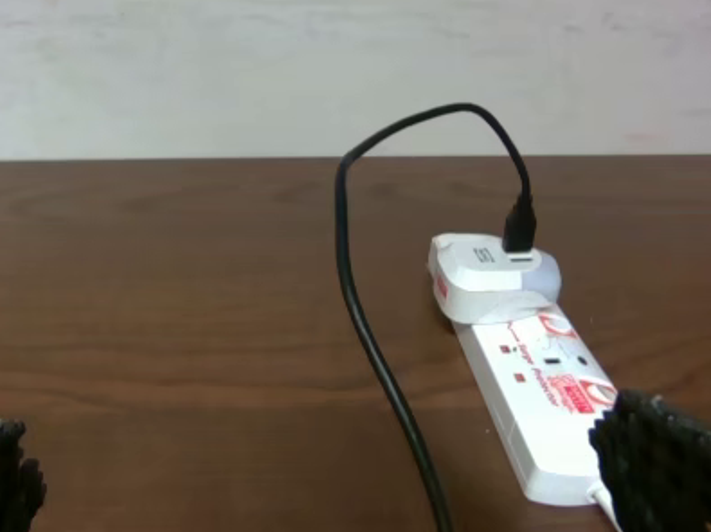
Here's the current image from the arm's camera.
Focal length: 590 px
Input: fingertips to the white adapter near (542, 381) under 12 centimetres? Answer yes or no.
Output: No
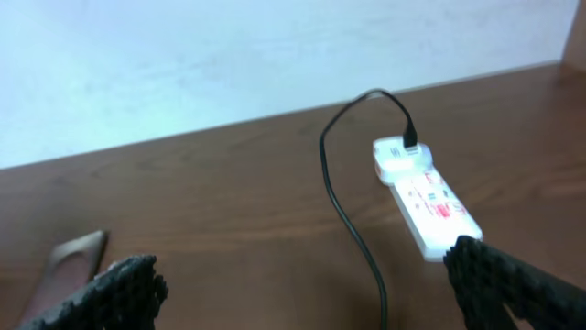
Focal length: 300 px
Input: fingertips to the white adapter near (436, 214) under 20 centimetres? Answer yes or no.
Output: No
